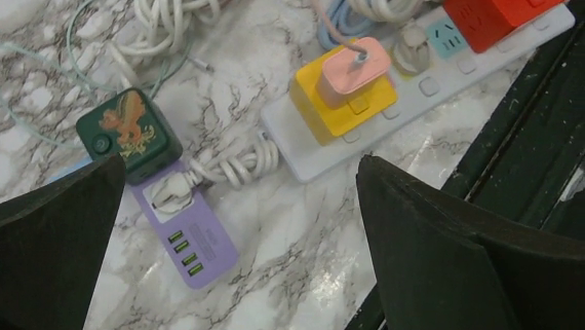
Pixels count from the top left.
**Should someone behind the camera, looking the same way, grab the white power strip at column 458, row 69 with their right or left hand if they want to reach across their body?**
left

**If I flick the white power strip sideways toward whichever left-or-right border of the image is farthest, does it go left or right?**
left

